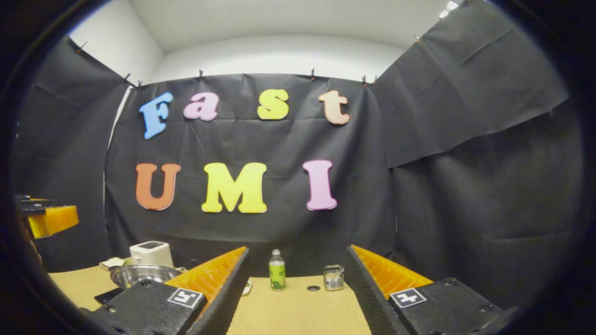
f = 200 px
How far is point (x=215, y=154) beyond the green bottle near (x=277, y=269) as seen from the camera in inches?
17 inches
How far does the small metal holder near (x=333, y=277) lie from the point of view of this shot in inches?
25 inches
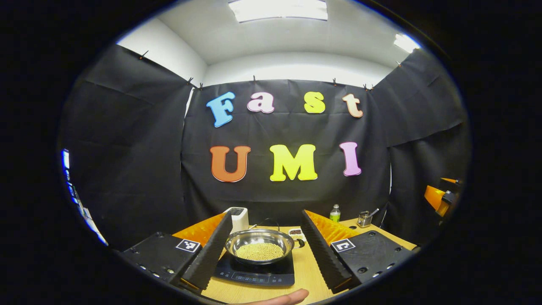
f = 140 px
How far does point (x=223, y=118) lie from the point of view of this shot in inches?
41 inches
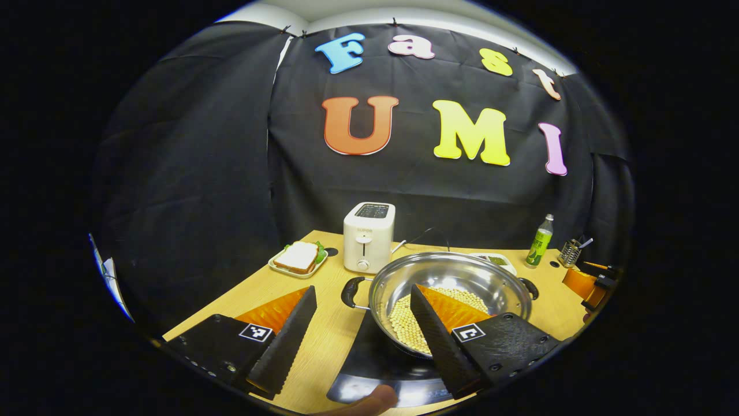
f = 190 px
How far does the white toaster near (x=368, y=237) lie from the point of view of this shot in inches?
16 inches
